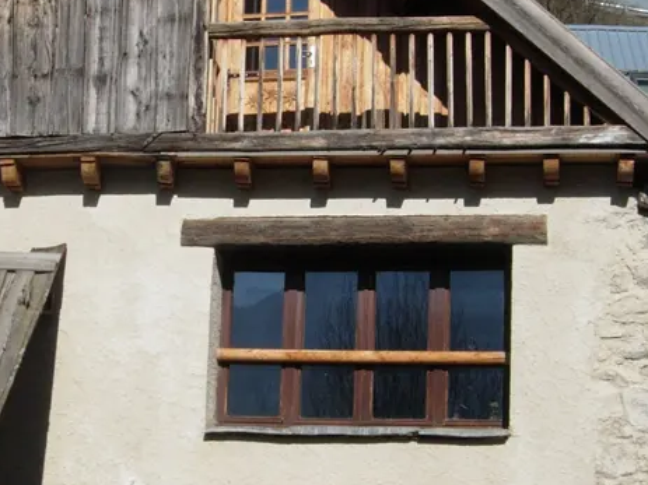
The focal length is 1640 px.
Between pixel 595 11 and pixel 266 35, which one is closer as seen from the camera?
pixel 266 35

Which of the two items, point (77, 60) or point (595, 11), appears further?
point (595, 11)

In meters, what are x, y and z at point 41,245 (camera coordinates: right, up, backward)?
(-2.40, -0.02, -13.82)

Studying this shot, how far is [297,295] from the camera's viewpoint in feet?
45.1

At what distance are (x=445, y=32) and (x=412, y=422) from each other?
3.27 m

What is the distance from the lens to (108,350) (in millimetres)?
13451

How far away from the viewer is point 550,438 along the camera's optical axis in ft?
42.7

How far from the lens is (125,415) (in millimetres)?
13281

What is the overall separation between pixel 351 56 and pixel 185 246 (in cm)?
214

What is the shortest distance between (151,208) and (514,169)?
3000 mm

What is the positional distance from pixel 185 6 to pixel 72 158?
163 cm

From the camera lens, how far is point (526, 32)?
1340cm

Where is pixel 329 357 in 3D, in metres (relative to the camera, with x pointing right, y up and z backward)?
(0.04, -0.94, -13.42)

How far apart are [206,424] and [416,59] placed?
3.69m

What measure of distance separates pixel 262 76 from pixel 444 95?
5.14 ft

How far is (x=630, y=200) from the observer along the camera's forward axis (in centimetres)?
1351

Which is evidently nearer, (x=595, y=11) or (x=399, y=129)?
(x=399, y=129)

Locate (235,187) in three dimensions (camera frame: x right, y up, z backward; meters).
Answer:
(-0.74, 0.46, -13.78)

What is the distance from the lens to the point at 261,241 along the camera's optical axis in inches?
535

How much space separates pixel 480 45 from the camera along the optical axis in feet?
46.6

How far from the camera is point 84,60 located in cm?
1398
